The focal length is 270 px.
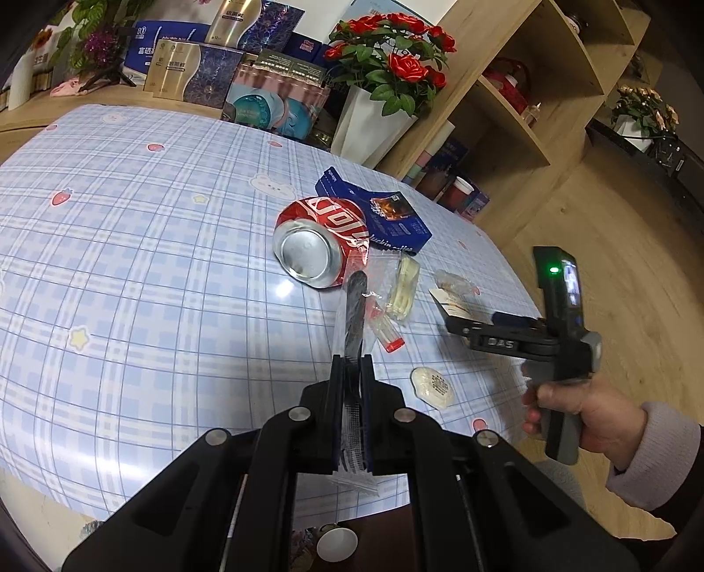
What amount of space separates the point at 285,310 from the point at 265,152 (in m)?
0.316

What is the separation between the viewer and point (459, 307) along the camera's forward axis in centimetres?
36.8

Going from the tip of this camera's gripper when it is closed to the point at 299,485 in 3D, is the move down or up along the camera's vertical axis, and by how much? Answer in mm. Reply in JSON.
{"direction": "down", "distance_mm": 87}

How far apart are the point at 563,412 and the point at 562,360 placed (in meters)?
0.063

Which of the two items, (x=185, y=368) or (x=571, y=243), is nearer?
(x=185, y=368)

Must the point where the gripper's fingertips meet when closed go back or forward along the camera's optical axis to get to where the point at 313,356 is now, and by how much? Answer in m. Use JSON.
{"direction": "forward", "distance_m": 0.075}

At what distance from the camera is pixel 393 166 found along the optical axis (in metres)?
0.629

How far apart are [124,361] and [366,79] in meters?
0.605

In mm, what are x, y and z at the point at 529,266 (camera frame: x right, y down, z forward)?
(618, -89, 784)

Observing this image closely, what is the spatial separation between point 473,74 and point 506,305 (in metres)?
0.522

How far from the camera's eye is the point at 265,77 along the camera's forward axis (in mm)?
382

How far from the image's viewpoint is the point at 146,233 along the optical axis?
187 mm

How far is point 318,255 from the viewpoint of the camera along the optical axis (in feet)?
0.729

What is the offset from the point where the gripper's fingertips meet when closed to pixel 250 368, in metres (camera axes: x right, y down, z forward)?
(-0.068, 0.017, 0.042)

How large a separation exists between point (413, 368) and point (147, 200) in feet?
1.053

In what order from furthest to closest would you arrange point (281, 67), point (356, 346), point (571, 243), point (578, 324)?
point (571, 243) → point (281, 67) → point (578, 324) → point (356, 346)

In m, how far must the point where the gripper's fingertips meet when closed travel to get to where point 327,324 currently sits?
0.105

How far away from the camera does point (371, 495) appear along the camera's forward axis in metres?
0.155

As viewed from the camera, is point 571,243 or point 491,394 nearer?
point 491,394

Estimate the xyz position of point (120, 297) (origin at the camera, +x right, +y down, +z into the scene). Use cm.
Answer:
(-16.7, 0.4, 14.4)

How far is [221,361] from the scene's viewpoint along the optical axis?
0.164 meters

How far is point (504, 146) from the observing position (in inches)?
30.52

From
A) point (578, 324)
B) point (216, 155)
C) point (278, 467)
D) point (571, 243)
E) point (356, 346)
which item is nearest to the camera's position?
point (278, 467)

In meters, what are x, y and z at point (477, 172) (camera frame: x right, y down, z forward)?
(0.488, -0.460, 0.888)

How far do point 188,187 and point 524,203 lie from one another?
0.915 metres

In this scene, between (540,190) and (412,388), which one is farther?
(540,190)

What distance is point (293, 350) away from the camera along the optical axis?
0.657 feet
